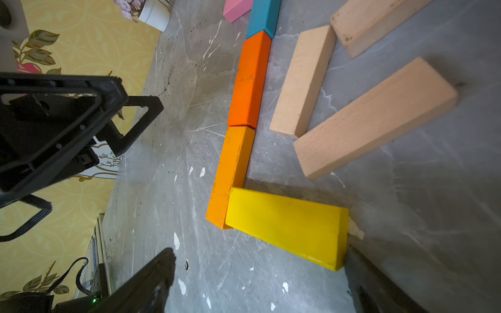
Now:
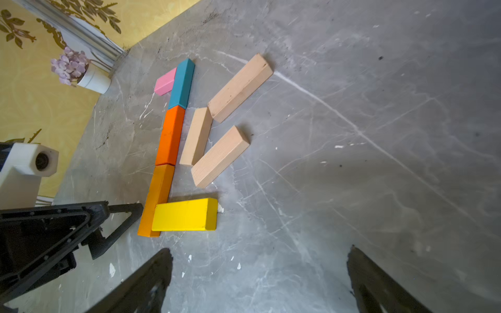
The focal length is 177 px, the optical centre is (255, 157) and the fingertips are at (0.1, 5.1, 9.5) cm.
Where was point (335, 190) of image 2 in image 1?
out of view
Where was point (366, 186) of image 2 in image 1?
out of view
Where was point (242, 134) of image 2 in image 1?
[446, 80]
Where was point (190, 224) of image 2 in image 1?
[295, 246]
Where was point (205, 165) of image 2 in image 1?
[332, 140]
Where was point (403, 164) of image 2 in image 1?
out of view
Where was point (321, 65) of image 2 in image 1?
out of view
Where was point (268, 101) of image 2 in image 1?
out of view
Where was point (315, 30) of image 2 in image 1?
out of view
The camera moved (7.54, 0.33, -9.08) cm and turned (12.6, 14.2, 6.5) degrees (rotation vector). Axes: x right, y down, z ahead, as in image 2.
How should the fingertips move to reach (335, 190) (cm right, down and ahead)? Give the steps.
Same point in image 1: out of view, so can't triangulate
Depth by eye ≈ 14.1 cm
Right of the camera ≈ 6.4 cm
Down from the camera ≈ 2.4 cm
Offset = (right, down, depth) − fingertips = (6.4, 2.4, 14.1) − (0.1, 5.1, 9.5) = (6.3, -2.7, 4.6) cm
Is that point where the fingertips would close? no
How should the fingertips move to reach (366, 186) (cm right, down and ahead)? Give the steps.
Same point in image 1: out of view, so can't triangulate
Depth by eye ≈ 13.2 cm
Right of the camera ≈ 8.3 cm
Down from the camera ≈ 2.0 cm
Offset = (right, down, depth) − fingertips = (8.3, 2.0, 13.2) − (0.1, 5.1, 9.5) = (8.2, -3.1, 3.7) cm
Is that point where the fingertips would close? no
